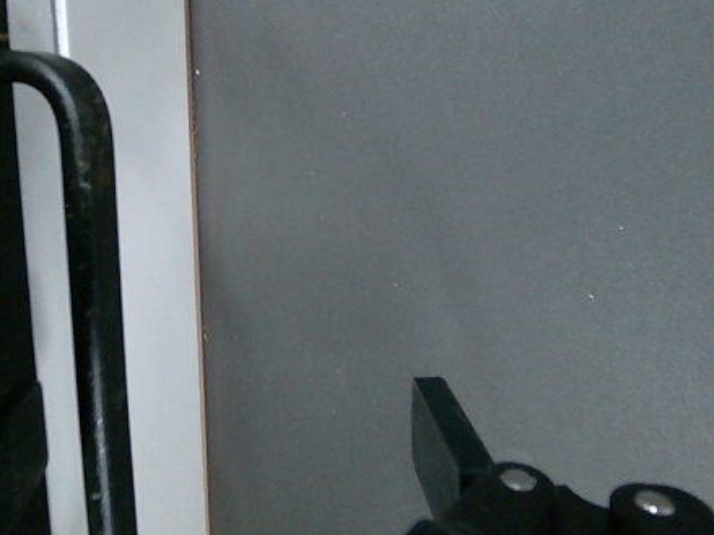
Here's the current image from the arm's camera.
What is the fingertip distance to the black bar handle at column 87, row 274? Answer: 60 millimetres
